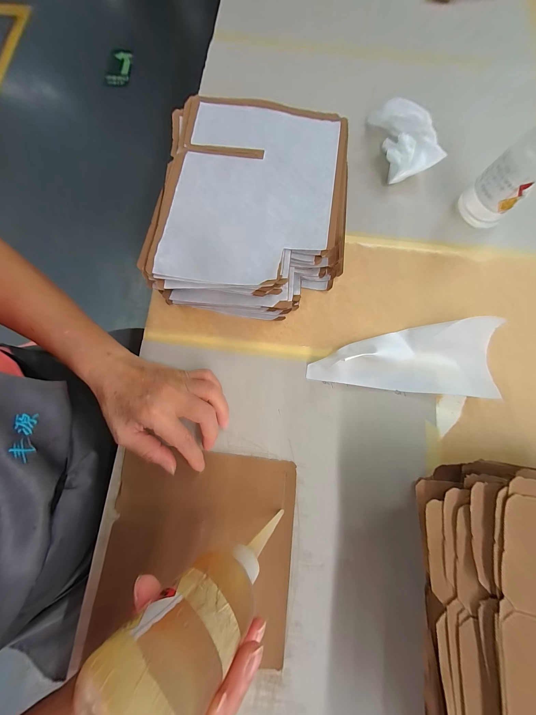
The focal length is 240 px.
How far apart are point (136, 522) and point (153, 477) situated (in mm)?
47

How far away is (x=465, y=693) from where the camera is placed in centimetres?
16.7

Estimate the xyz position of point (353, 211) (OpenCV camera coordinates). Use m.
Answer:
(0.121, -0.208, 0.344)

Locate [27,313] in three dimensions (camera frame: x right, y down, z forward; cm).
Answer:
(-24.4, -4.5, 24.7)

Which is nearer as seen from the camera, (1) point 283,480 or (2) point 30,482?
(2) point 30,482

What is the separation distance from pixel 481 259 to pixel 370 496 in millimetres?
343

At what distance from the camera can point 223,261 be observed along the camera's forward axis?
0.261 m

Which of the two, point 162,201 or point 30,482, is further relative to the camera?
point 162,201

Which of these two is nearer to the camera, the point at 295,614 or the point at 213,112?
the point at 295,614

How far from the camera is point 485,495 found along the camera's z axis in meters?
0.178

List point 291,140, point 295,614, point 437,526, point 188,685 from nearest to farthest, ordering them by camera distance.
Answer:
point 188,685
point 437,526
point 295,614
point 291,140

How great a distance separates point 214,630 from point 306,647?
175 mm

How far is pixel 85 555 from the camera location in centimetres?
30.4

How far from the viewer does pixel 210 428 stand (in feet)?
0.835

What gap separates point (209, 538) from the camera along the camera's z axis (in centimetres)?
25.6

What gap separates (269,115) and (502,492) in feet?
1.472

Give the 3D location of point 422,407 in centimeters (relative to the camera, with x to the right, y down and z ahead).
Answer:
(18.6, 6.0, 29.2)

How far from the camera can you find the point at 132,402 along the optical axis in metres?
0.235

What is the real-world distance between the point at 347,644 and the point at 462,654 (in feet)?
0.402

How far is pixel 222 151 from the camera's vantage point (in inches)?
11.49

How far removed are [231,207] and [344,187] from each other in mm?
136

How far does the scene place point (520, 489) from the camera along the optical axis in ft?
0.557

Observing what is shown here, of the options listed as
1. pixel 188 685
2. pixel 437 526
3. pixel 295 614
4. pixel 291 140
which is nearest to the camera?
pixel 188 685
